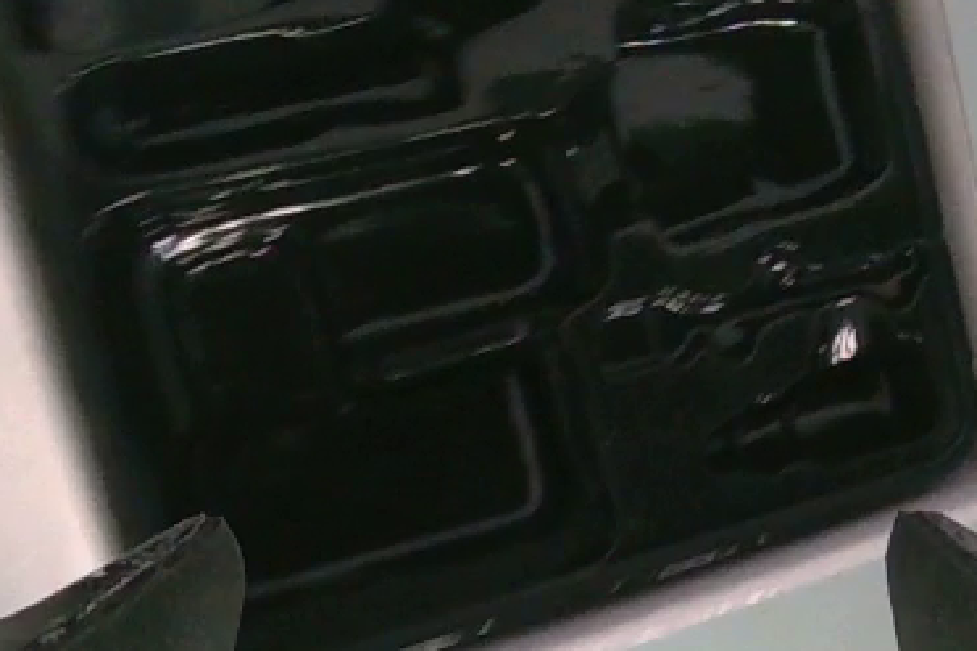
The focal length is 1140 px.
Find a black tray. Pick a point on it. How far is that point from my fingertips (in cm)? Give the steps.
Where the fingertips would meet: at (559, 540), depth ≈ 14.9 cm
Black tray: at (435, 22), depth ≈ 23.7 cm
Forward = object depth - fingertip depth = 23.7 - 14.9 = 8.8 cm
Right of the fingertips ≈ -2.7 cm
Down from the fingertips ≈ -9.7 cm
Distance = sqrt(forward^2 + right^2 + down^2) = sqrt(8.8^2 + (-2.7)^2 + (-9.7)^2) = 13.4 cm
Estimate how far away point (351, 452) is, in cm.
23.5
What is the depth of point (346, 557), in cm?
23.6
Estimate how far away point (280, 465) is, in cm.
23.1
